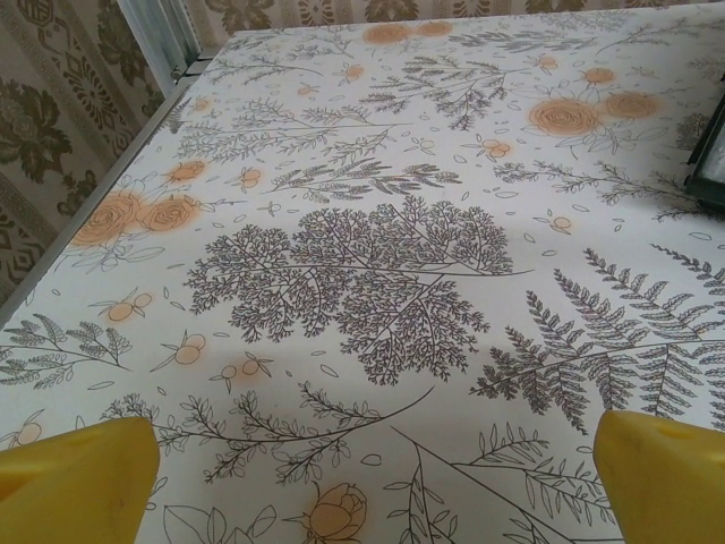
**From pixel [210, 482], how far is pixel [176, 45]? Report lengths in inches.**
16 inches

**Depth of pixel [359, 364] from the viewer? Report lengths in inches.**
7 inches

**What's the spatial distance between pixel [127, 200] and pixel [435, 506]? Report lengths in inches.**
9 inches

